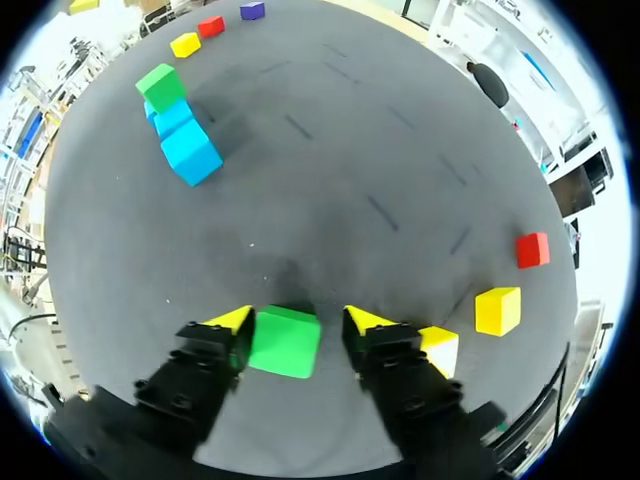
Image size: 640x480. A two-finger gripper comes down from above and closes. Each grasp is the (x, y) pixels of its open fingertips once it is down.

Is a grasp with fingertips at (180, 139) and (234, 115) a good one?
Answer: No

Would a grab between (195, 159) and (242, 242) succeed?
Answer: No

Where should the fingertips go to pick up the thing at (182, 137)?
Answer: [[169, 180], [225, 137]]

